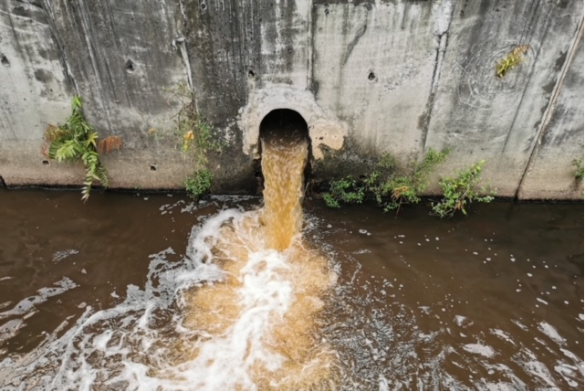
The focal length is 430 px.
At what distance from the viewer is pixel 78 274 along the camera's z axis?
5.65 m

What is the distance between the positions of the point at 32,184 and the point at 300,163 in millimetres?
4320

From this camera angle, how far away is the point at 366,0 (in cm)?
508

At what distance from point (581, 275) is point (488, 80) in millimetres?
2818

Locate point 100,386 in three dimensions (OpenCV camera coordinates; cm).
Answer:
(-199, 198, 447)

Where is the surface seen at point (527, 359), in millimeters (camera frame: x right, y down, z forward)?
(2580, 1790, 4727)

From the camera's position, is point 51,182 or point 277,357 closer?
point 277,357

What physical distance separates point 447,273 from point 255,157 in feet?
10.2

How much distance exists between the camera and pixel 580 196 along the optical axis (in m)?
6.59

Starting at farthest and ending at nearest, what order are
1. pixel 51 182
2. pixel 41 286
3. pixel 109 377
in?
pixel 51 182 > pixel 41 286 > pixel 109 377

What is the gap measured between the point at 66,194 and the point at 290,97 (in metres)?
3.94

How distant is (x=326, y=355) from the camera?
473 centimetres

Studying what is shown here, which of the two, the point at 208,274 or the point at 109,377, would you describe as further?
the point at 208,274

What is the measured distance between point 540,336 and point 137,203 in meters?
5.73

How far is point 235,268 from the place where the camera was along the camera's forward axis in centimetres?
579

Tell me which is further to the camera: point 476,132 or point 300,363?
point 476,132

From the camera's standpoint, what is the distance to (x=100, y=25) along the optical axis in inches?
212

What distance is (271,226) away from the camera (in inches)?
247

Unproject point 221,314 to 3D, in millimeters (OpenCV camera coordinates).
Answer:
(-852, 1420, 5164)

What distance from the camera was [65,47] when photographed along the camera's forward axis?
5566 millimetres

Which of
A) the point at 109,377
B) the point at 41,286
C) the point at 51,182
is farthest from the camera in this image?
the point at 51,182

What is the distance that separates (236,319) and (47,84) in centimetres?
409

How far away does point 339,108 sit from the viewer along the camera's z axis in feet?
19.4
